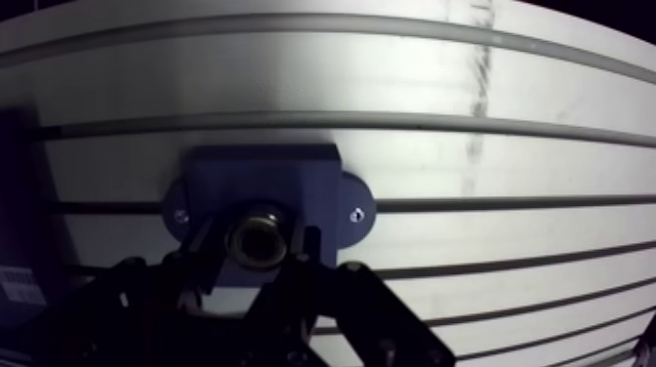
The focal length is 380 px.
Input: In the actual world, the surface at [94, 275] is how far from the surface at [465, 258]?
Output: 10.1 inches.
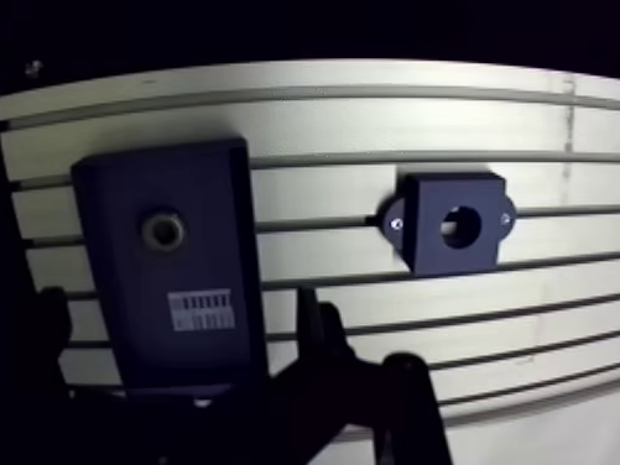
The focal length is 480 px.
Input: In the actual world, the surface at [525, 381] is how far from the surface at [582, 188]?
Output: 8.3 inches.
